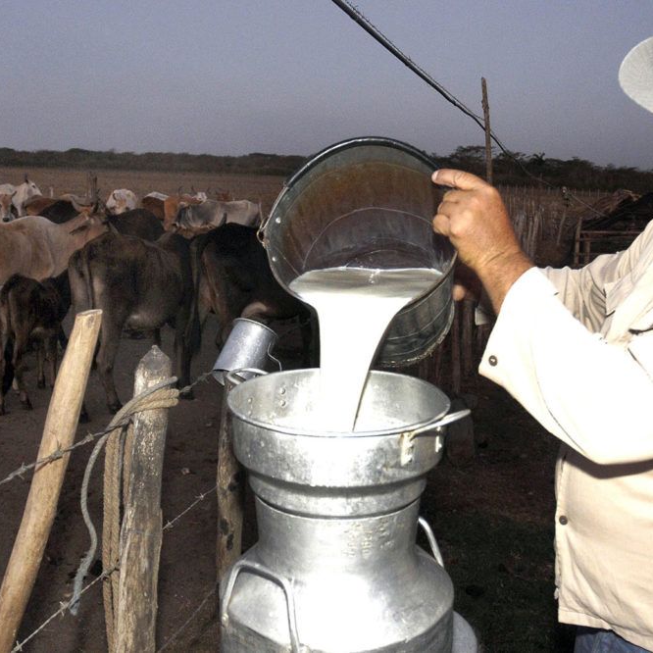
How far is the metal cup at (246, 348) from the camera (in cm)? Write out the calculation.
Edge pixels: (239, 318), (239, 383)
Actual span ≈ 22.3 cm
Span in the image = 383 - 318 = 65 px
Focal length ≈ 760 px
Depth = focal length × actual span / span in the image = 760 × 22.3 / 65 = 260.7 cm
